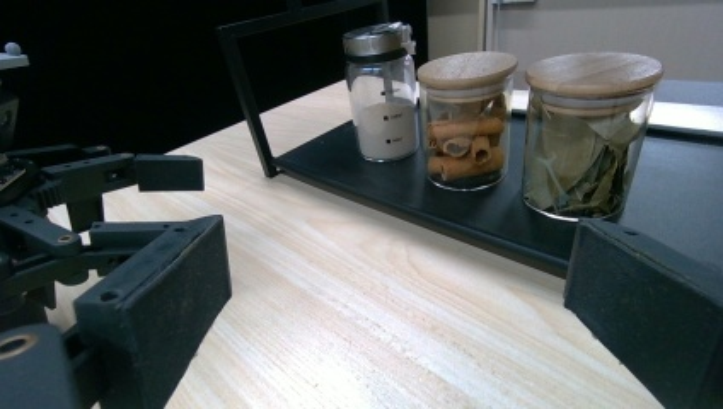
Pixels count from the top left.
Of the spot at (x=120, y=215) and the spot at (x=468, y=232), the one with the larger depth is the spot at (x=120, y=215).
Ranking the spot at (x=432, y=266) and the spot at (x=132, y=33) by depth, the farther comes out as the spot at (x=132, y=33).
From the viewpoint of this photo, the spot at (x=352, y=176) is 0.322 metres away.
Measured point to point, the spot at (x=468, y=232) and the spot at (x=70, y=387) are 0.214 metres apart.
